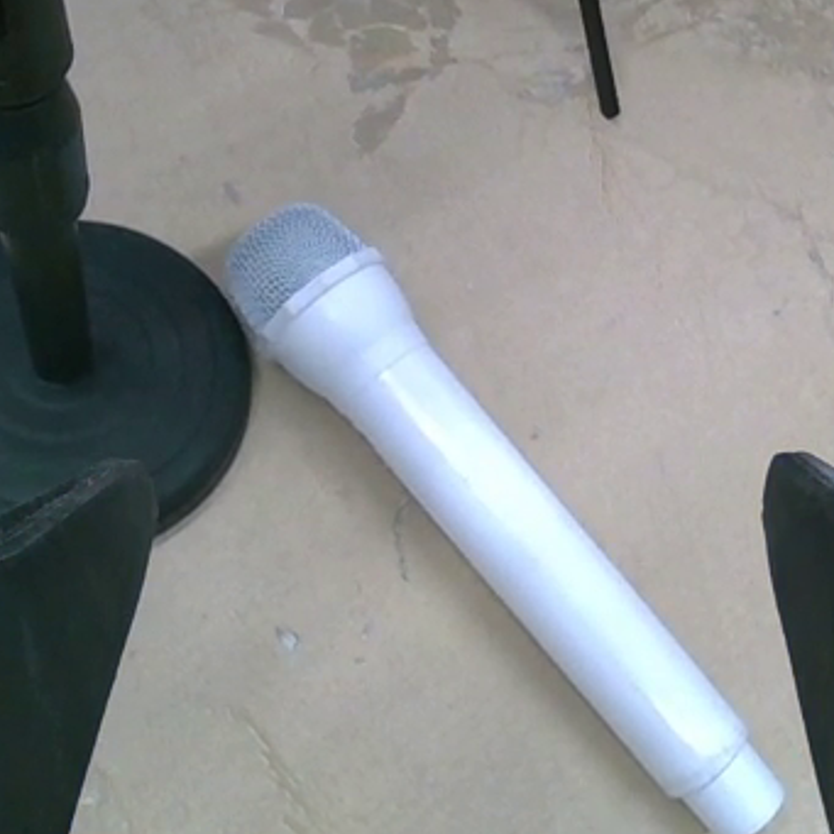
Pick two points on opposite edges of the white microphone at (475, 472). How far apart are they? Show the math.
Real size: about 22.9 cm
Edge pixels: (254, 228), (778, 806)
Size in pixels = sqrt((778 - 254)^2 + (806 - 228)^2) = 780 px
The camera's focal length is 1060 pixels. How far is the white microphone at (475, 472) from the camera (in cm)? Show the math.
Distance = focal length * real size / size in pixels = 1060 * 22.9 / 780 = 31.1 cm
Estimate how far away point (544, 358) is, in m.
0.378
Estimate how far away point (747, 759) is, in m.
0.303
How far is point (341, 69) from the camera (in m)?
0.414
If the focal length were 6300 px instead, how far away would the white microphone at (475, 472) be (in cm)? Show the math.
Distance = focal length * real size / size in pixels = 6300 * 22.9 / 780 = 185.0 cm
